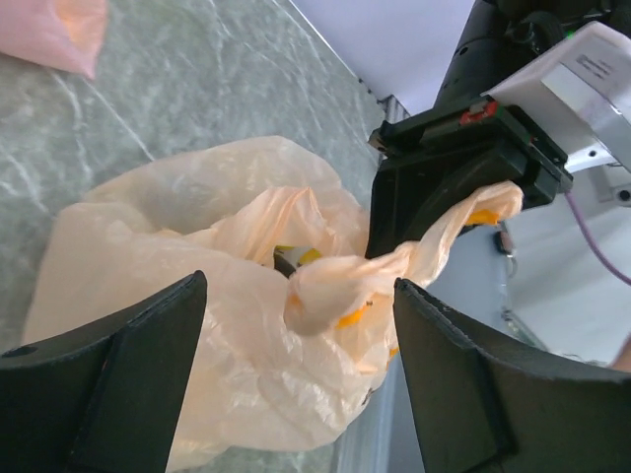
[request] How far are the fingers' ends from the plastic bag @ (297, 350)? In cm, please. Roughly is fine. Number only.
[reply] 6
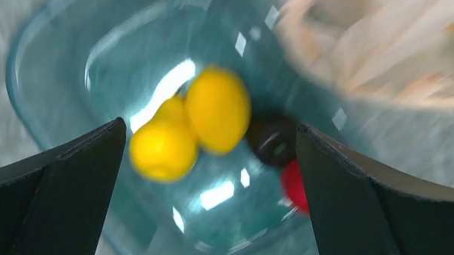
[request] How far are the fingers' ends from the bag @ (371, 25)? In cm, please. Roughly is fine. Number only.
[reply] 17
